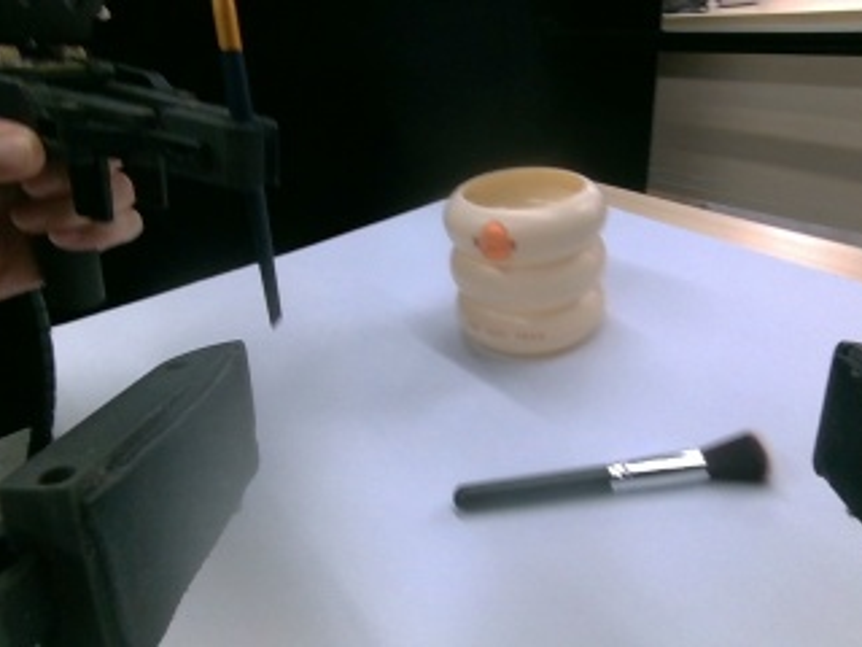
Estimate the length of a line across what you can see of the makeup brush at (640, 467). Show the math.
Real size ≈ 14.3 cm
Opposite edges: (457, 486), (766, 455)
Apparent size = √((766 - 457)² + (486 - 455)²) = 311 px
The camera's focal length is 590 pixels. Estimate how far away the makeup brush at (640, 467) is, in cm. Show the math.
Depth = focal length · real size / apparent size = 590 · 14.3 / 311 = 27.1 cm
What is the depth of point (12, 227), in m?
0.269
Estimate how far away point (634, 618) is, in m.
0.223
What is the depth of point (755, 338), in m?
0.372
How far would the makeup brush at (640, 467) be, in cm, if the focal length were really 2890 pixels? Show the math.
Depth = focal length · real size / apparent size = 2890 · 14.3 / 311 = 132.9 cm
